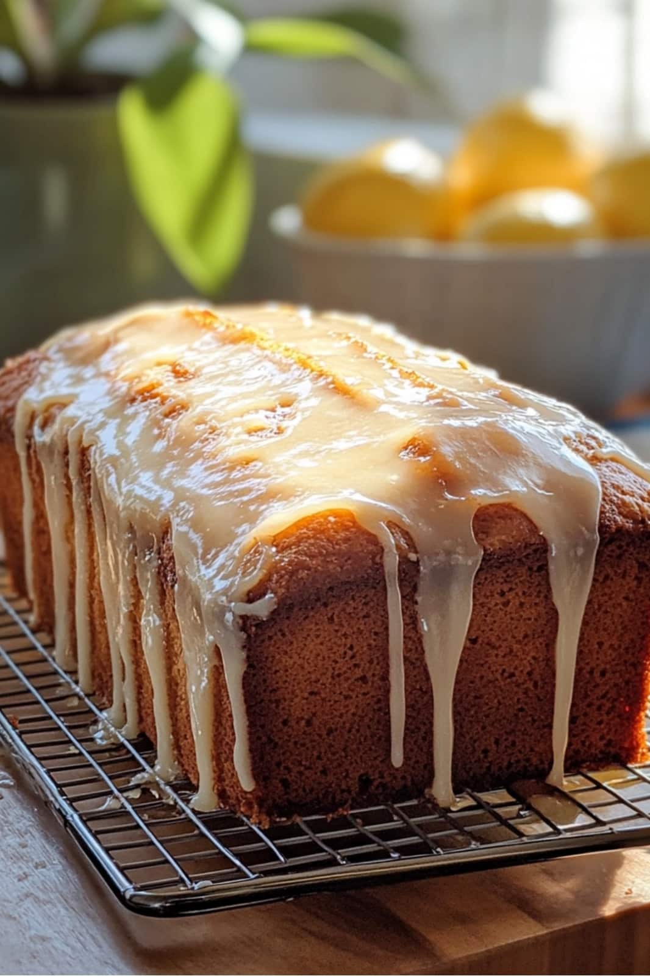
the lemon at column 382, row 193 → the green leaf at column 188, row 167 length - 12.4 centimetres
the point at column 214, row 423 → the point at column 204, row 417 length - 0.6 centimetres
the point at column 91, row 751 → the point at column 525, row 556 length - 17.0 centimetres
the point at column 91, row 751 or the green leaf at column 188, row 167 nearer camera - The point at column 91, row 751
depth to the lemon at column 382, row 193 - 102.8 centimetres
depth reading for the point at column 204, row 417 - 75.7 centimetres
camera depth of the point at column 525, row 556 - 72.2 centimetres
